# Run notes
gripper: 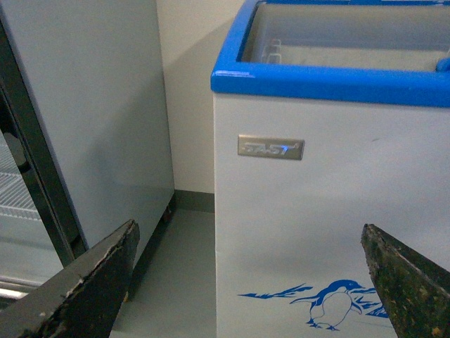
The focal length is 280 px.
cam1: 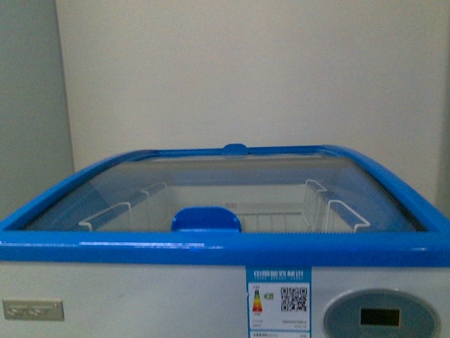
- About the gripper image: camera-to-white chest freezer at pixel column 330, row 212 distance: 34.9 cm
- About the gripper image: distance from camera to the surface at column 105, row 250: 7.9 cm
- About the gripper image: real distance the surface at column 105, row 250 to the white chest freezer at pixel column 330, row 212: 31.8 cm
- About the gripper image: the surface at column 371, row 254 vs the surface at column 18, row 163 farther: the surface at column 18, row 163
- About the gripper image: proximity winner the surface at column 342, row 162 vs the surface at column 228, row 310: the surface at column 342, row 162
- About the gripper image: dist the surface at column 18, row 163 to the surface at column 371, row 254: 54.0 cm
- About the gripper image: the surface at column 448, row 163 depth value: 29.1 cm
